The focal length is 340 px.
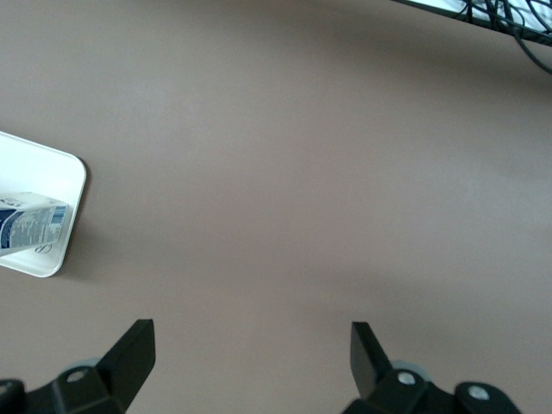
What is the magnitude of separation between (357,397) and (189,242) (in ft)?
1.322

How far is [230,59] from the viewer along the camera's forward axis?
54.9cm

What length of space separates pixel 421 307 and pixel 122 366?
22.12 inches

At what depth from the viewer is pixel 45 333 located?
587 millimetres

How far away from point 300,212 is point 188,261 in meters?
0.211

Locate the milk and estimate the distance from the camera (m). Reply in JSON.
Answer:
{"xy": [27, 226], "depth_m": 0.485}

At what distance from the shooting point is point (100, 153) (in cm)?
56.3

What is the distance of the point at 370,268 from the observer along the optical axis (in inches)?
22.55

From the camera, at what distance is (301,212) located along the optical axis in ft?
1.859

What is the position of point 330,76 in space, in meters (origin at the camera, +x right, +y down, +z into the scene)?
(0.087, -0.218, 0.549)

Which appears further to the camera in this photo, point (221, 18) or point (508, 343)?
point (508, 343)

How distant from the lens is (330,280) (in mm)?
575

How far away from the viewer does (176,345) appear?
1.924 ft

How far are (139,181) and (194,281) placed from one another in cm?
19.5

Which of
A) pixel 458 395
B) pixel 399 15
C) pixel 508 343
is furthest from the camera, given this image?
pixel 508 343

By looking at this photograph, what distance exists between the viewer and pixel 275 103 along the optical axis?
553 millimetres

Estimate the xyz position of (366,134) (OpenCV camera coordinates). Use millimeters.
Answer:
(148, -122, 556)

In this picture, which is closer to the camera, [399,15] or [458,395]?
[458,395]
